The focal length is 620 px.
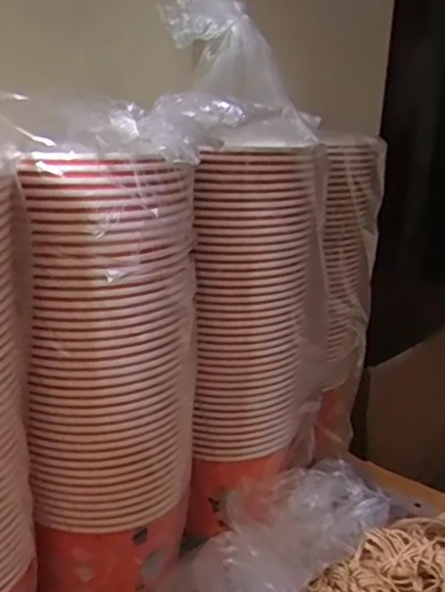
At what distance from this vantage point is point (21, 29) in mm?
769

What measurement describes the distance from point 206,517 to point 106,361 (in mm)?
275

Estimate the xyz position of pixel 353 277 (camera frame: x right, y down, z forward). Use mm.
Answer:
(158, -22, 752)

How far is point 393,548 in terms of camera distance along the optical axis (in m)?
0.579

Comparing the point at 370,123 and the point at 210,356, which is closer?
the point at 210,356

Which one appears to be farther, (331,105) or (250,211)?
(331,105)

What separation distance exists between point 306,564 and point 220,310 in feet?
0.839

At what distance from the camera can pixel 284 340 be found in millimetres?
610

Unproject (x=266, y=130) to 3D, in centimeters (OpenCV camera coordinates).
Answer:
(3.8, -14.5, 54.7)

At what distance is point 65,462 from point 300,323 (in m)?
0.263

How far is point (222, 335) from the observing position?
1.924 feet

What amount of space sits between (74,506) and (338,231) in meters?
0.421

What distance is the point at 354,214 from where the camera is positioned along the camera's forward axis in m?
0.713

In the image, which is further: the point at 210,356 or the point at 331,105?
the point at 331,105

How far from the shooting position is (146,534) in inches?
20.96

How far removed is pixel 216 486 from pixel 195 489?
0.022m

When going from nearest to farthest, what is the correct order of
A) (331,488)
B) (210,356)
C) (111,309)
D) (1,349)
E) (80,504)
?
(1,349), (111,309), (80,504), (210,356), (331,488)

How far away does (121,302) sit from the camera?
45.1 centimetres

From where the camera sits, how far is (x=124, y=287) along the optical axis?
448mm

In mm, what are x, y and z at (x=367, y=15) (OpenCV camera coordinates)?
(234, -456, 1020)

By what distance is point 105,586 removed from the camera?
1.761 ft

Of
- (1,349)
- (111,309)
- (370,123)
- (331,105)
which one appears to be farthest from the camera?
(331,105)

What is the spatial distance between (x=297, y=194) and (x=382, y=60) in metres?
0.556
